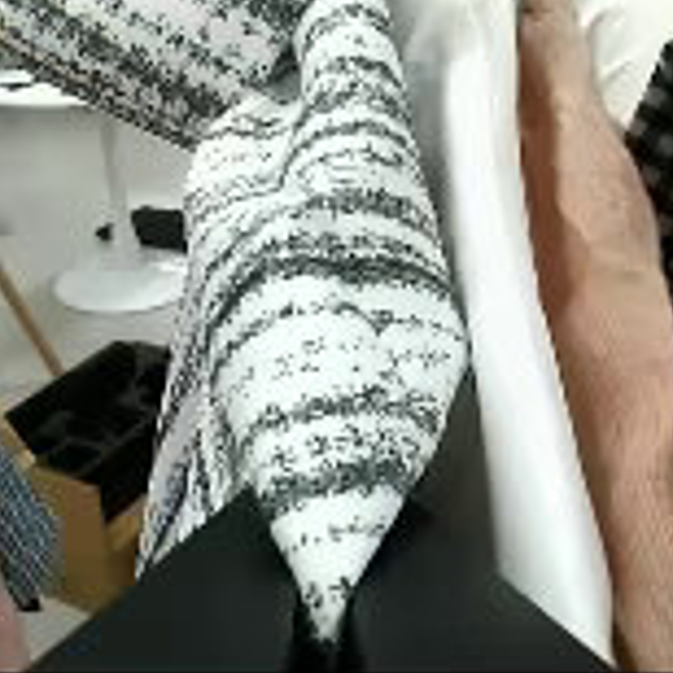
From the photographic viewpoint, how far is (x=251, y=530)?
118 millimetres

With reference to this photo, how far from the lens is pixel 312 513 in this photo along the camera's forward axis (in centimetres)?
11.3

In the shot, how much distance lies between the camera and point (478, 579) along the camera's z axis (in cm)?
10.6

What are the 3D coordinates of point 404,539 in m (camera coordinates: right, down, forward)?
(0.008, 0.024, 0.116)

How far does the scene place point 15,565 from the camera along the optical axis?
1.22 m

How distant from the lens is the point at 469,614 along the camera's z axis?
99 mm

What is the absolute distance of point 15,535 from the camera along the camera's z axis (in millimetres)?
1223

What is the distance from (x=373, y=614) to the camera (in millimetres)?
99

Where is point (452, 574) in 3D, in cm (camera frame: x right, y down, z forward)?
(1.2, 2.6, 10.7)

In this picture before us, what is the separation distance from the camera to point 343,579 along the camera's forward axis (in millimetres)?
110

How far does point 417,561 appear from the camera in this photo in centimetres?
11.0

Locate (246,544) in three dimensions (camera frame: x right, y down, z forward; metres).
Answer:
(-0.010, 0.024, 0.115)
